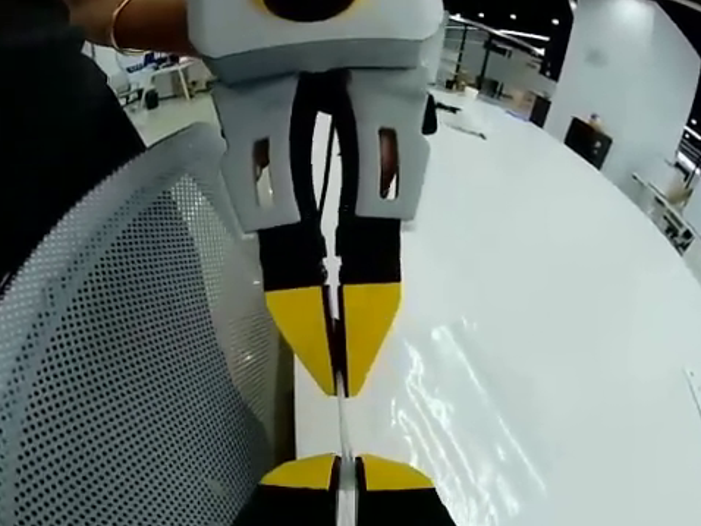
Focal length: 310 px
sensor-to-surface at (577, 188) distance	67.7 centimeters.
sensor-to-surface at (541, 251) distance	39.0 centimeters.
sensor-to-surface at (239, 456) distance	16.4 centimeters.
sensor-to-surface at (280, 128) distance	10.2 centimeters.
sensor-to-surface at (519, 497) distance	15.3 centimeters.
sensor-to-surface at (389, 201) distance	10.6 centimeters.
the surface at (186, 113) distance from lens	349.2 centimeters.
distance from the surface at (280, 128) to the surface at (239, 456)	19.1 centimeters.
